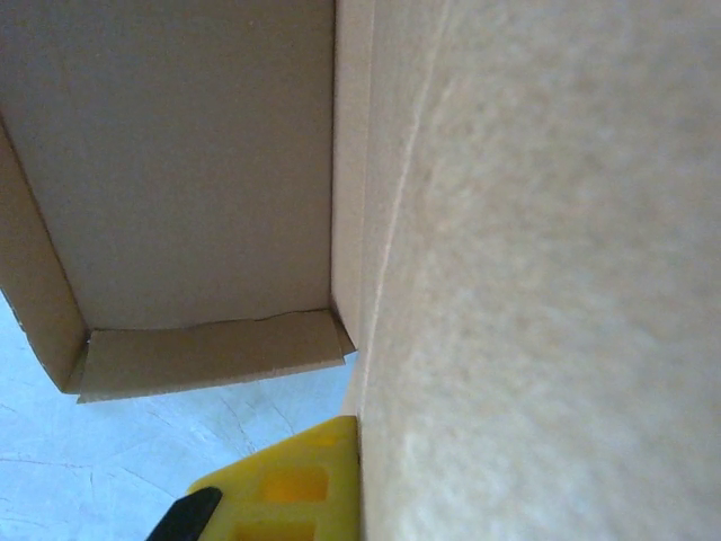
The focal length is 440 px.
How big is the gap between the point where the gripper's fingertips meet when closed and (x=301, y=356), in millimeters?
152

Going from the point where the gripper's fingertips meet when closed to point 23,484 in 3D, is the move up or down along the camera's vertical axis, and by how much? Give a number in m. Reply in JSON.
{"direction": "down", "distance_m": 0.088}

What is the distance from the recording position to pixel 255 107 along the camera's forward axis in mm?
196

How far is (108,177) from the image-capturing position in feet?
0.636

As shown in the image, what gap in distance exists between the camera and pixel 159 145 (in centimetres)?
19.3

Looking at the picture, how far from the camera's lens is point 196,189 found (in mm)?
208

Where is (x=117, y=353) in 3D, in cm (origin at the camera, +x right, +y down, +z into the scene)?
(-12.1, 4.2, 22.5)

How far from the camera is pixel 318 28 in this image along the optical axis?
0.185m

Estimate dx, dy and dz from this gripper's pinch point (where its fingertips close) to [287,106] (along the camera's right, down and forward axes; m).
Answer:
(-0.032, -0.110, 0.107)

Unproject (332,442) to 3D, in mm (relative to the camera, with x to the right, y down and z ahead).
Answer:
(-4, 30, 78)

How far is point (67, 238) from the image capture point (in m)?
0.203

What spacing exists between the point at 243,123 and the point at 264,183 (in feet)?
0.098

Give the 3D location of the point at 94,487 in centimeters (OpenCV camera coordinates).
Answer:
(-15.8, 13.1, 26.6)

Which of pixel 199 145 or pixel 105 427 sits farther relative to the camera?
pixel 105 427

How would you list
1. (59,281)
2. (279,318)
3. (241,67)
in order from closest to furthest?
(241,67), (59,281), (279,318)

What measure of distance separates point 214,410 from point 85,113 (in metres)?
0.181

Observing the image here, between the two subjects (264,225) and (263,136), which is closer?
(263,136)

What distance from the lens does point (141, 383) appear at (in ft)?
0.705

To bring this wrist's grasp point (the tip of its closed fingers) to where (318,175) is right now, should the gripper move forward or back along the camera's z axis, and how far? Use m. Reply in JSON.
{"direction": "forward", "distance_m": 0.127}

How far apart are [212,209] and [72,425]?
0.159 meters

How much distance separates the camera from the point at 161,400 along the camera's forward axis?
0.873ft

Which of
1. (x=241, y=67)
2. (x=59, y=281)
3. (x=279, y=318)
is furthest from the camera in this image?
(x=279, y=318)

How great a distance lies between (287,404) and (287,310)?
6.9 centimetres

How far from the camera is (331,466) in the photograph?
7.0 centimetres

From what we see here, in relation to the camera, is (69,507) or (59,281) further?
(69,507)

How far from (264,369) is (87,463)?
0.435ft

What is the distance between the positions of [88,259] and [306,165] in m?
0.114
